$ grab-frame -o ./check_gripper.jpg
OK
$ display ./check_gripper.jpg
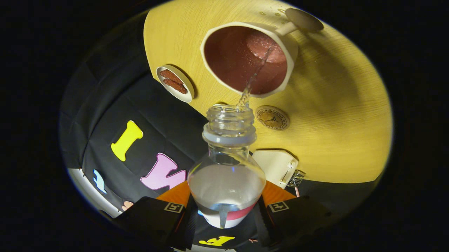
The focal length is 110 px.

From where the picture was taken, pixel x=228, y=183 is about 0.074m away.
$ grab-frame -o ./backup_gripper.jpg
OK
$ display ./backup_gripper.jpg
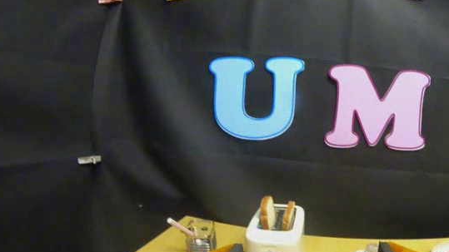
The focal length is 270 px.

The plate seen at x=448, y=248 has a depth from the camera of 0.516m.
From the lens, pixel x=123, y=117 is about 1.065m away.
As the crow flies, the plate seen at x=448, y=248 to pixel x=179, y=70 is 1.133m.
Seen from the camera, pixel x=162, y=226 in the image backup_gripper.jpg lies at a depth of 1.035m.
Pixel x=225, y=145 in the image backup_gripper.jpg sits 0.944m from the camera.
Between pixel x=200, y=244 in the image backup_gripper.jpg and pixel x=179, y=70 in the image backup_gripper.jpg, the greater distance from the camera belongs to pixel x=179, y=70 in the image backup_gripper.jpg.
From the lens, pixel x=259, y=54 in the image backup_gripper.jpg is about 0.900m away.
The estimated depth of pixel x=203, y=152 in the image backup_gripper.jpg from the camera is 0.954m.
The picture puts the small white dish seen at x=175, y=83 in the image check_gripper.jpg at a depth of 0.381m.
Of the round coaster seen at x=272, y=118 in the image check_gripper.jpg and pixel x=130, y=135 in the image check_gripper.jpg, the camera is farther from pixel x=130, y=135 in the image check_gripper.jpg.
